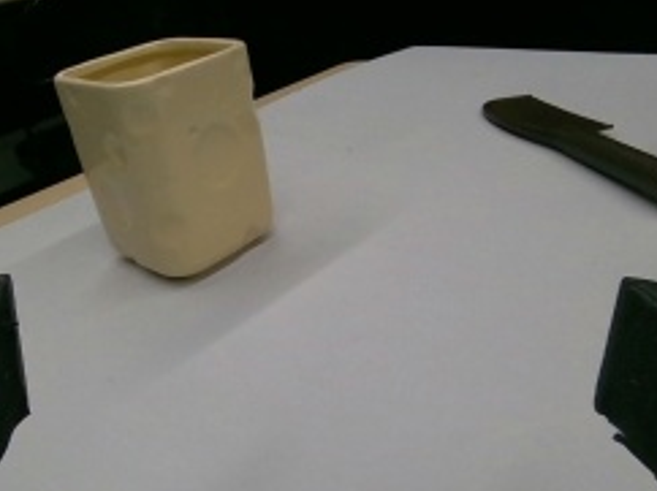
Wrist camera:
For the cup located at 161,120, the width is 10 cm.
The cup located at 161,120 has a depth from the camera of 28 cm.
